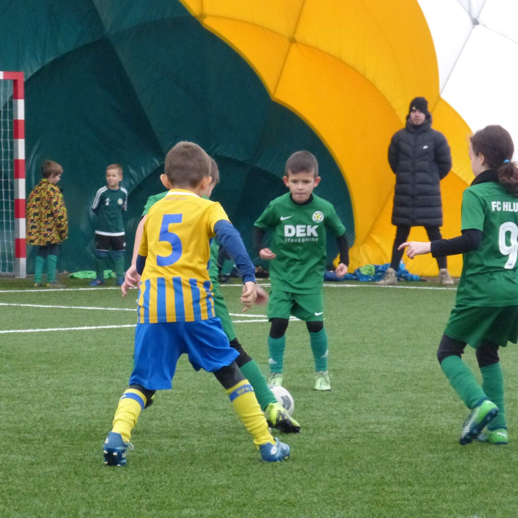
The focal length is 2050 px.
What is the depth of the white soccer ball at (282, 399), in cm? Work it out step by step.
Edges: (270, 386), (293, 412)
Physical span ~ 16.9 cm
Span in the image = sqrt((293 - 270)**2 + (412 - 386)**2) = 35 px
Distance from the camera = focal length * physical span / span in the image = 2050 * 16.9 / 35 = 989.9 cm
